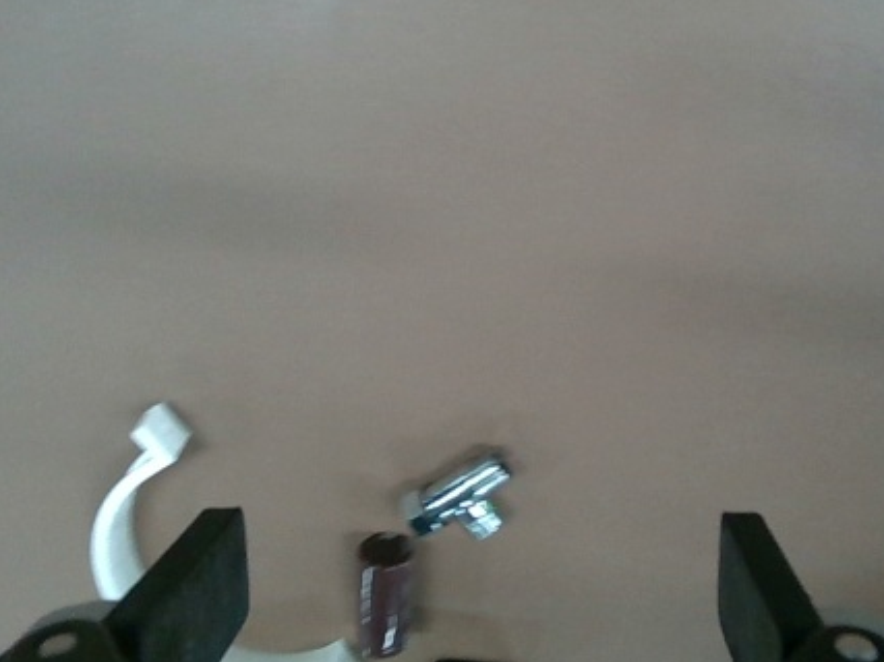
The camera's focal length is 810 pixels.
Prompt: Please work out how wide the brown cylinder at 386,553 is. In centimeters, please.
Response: about 2.8 centimeters

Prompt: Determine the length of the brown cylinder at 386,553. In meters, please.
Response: about 0.068 meters

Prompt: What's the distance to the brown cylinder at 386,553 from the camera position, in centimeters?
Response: about 43.0 centimeters

